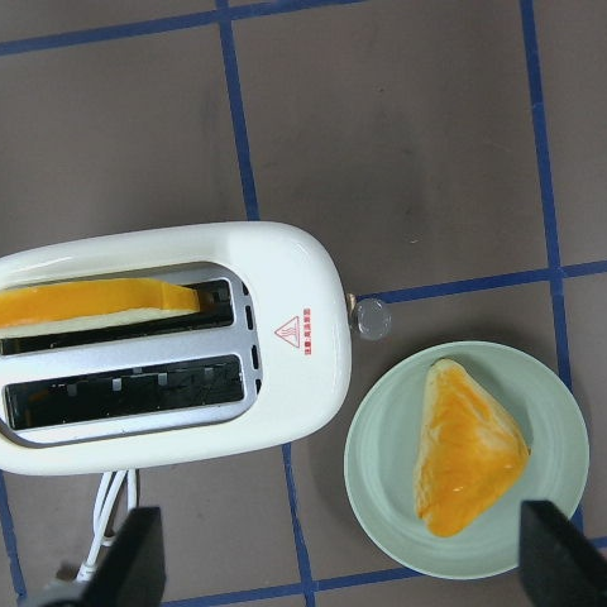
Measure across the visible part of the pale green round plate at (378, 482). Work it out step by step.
Actual size ~ 19.8 cm
Edge pixels: (373, 540), (555, 374)
Apparent size = sqrt((555 - 373)**2 + (540 - 374)**2) = 246 px
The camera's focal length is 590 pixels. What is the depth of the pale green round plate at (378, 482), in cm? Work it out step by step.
Distance = focal length * actual size / apparent size = 590 * 19.8 / 246 = 47.5 cm
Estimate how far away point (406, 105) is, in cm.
46.7
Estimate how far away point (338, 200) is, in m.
0.47
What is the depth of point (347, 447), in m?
0.47
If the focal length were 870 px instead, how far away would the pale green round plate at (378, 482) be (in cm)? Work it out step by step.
Distance = focal length * actual size / apparent size = 870 * 19.8 / 246 = 70.0 cm
